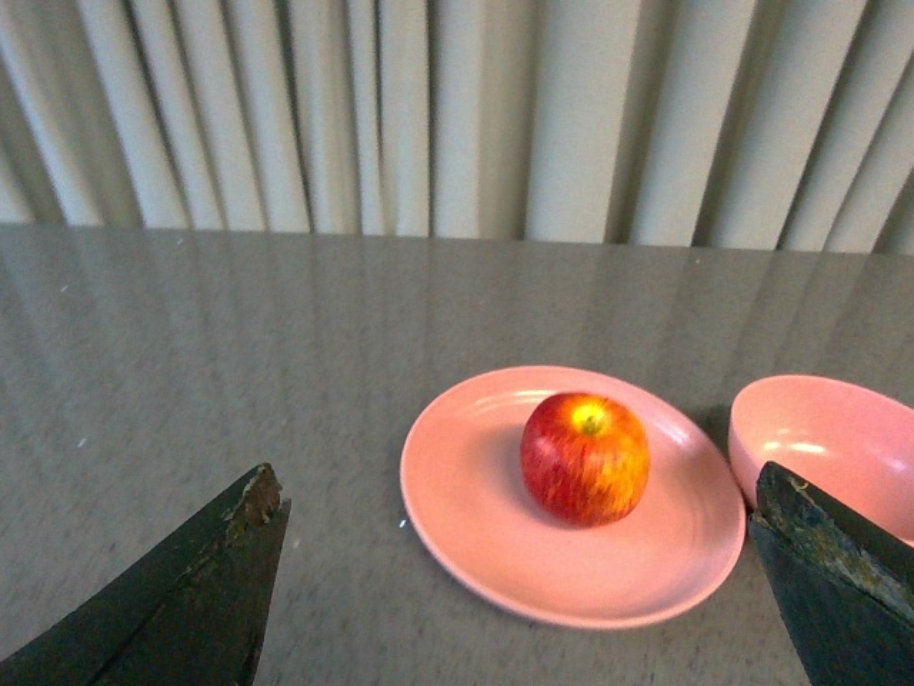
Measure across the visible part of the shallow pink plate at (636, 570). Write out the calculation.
Physical size ≈ 18.6 cm
Edge pixels: (405, 448), (740, 548)
Size in the image = √((740 − 405)² + (548 − 448)²) = 350 px
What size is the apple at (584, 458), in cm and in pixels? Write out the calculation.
Physical size ≈ 7.0 cm
Edge pixels: (584, 393), (584, 525)
Size in the image = 525 − 393 = 132 px
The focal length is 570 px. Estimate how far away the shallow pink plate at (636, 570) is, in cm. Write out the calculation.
Distance = focal length × physical size ÷ size in the image = 570 × 18.6 ÷ 350 = 30.3 cm
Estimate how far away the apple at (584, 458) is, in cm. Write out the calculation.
Distance = focal length × physical size ÷ size in the image = 570 × 7.0 ÷ 132 = 30.2 cm
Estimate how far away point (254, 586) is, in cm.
9.0
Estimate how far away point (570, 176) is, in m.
0.629
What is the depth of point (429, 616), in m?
0.279
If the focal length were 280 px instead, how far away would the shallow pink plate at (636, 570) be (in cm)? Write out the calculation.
Distance = focal length × physical size ÷ size in the image = 280 × 18.6 ÷ 350 = 14.9 cm
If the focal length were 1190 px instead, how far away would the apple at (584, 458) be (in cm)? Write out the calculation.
Distance = focal length × physical size ÷ size in the image = 1190 × 7.0 ÷ 132 = 63.1 cm
